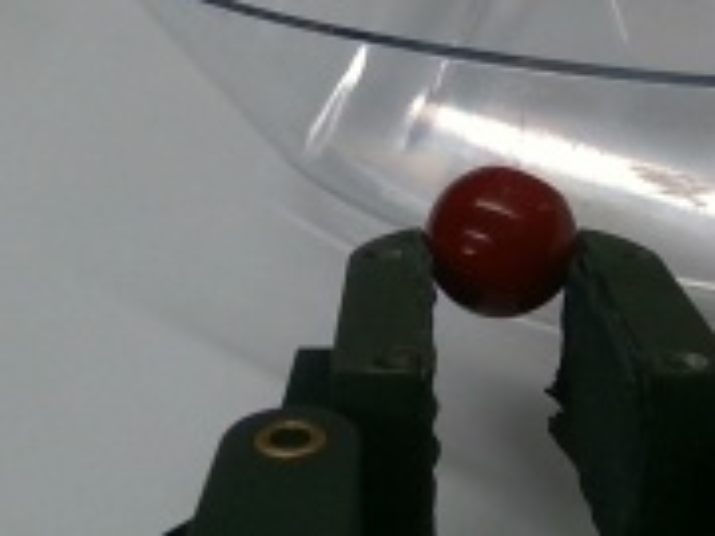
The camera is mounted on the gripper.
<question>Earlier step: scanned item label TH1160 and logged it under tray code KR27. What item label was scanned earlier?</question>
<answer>The item label scanned earlier was TH1160.</answer>
<question>I'd like the distance from the camera to the surface at 713,248. In mm, please.</question>
<answer>Around 127 millimeters</answer>
<question>The surface at 148,9 — depth (mm)?</question>
<answer>Around 207 millimeters</answer>
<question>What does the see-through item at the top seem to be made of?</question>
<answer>Clear plastic or glass</answer>
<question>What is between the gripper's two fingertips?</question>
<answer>It is a shiny, dark red ball-like object.</answer>
<question>How far back from the lens is the shiny red ball at 498,240 (mm)?</question>
<answer>Around 85 millimeters</answer>
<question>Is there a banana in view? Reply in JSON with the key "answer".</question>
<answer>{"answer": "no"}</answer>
